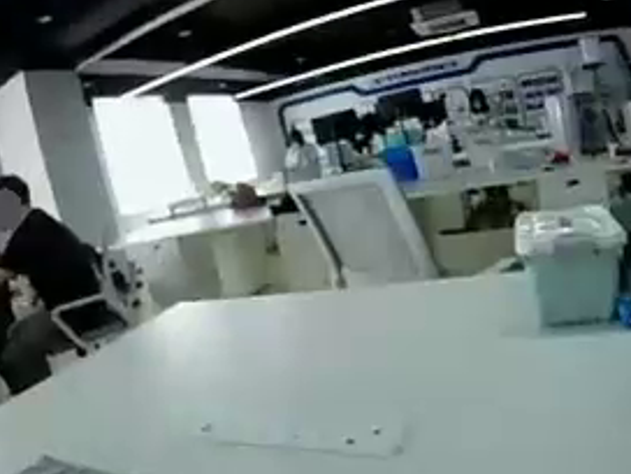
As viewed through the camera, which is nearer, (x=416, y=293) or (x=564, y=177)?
(x=416, y=293)

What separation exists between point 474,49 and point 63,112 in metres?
5.247

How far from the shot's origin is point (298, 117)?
20.852 ft

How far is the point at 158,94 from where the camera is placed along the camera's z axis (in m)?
5.824

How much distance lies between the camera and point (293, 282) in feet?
10.110

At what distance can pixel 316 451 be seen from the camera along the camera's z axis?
50.5 centimetres

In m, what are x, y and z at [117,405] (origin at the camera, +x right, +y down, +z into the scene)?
(-0.306, 0.267, 0.698)

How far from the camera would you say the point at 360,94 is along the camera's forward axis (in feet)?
20.785

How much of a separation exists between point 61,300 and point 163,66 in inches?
161.34

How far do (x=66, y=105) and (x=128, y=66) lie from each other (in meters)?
1.176

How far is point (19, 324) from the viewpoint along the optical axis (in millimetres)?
2156

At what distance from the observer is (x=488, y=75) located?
6216 millimetres

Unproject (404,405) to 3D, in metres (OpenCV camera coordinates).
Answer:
(0.117, 0.199, 0.572)

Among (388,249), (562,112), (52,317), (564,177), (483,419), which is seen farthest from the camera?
(562,112)

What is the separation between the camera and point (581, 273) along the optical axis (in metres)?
0.655

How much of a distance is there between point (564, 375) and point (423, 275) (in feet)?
2.192

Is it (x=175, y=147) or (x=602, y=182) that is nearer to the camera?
(x=602, y=182)

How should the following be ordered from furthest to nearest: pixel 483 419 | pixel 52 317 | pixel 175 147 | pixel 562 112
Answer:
1. pixel 175 147
2. pixel 562 112
3. pixel 52 317
4. pixel 483 419

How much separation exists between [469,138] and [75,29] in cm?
331.5

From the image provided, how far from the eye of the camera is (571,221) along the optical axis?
729mm

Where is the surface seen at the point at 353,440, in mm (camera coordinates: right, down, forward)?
(51, 222, 516)

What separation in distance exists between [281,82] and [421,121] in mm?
1918

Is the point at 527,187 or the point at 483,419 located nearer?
the point at 483,419
